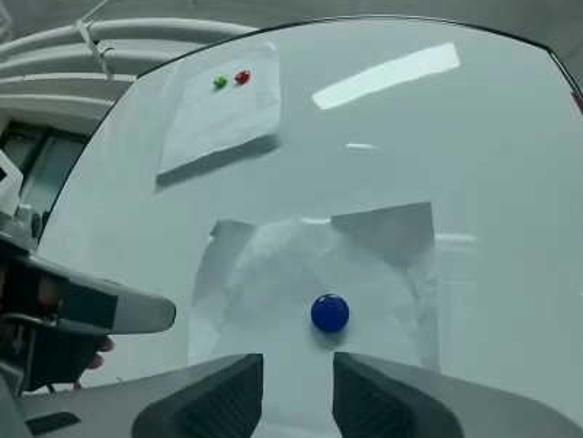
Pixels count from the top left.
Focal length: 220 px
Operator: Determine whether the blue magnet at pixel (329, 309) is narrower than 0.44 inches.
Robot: no
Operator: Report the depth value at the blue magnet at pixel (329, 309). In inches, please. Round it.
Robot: The camera is 6 inches from the blue magnet at pixel (329, 309).
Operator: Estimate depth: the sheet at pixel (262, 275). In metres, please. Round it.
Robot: 0.19 metres, roughly.
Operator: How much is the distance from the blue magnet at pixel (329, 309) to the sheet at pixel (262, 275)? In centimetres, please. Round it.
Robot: Roughly 7 centimetres in a straight line.
